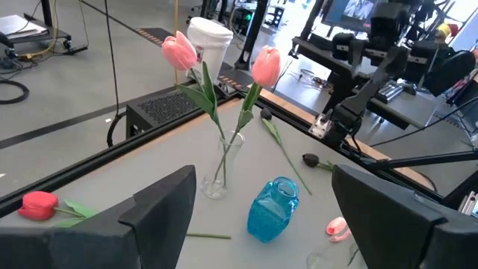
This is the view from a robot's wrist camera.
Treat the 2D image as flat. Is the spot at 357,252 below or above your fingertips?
Below
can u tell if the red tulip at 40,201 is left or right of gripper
Left
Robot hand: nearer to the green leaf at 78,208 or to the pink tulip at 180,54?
The pink tulip
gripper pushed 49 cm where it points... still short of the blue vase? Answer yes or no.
No
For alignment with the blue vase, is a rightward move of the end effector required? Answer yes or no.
Yes
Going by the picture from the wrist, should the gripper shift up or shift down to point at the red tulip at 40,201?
Down
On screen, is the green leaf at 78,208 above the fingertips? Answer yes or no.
No
